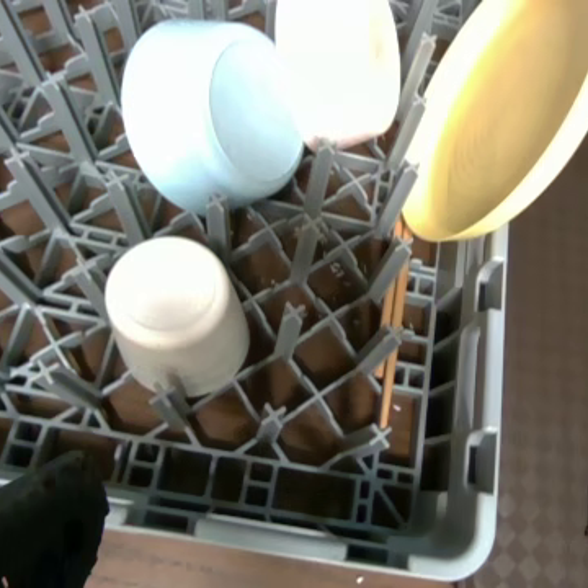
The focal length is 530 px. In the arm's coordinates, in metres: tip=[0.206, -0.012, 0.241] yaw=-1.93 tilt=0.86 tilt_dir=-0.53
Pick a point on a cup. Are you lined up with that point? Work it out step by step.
Cup: at (206, 108)
Going straight down, the gripper lands at: (266, 499)
Offset right in the picture ≈ -0.050 m
Offset up in the picture ≈ 0.188 m
Picture right, in the arm's axes = (cos(yaw), sin(yaw)) = (cos(-1.93), sin(-1.93)) = (-0.352, -0.936)
Picture up, in the arm's axes = (-sin(yaw), cos(yaw)) = (0.936, -0.352)
Move = offset right × picture right + offset up × picture up = -0.050 × (-0.352, -0.936) + 0.188 × (0.936, -0.352) = (0.194, -0.019) m
Goal = tip + move = (0.206, -0.012) + (0.194, -0.019) = (0.400, -0.031) m
Distance to move = √(0.194² + (-0.019)²) = 0.195 m
Lined up (within 0.02 m)? 0.195 ≥ 0.02, so no
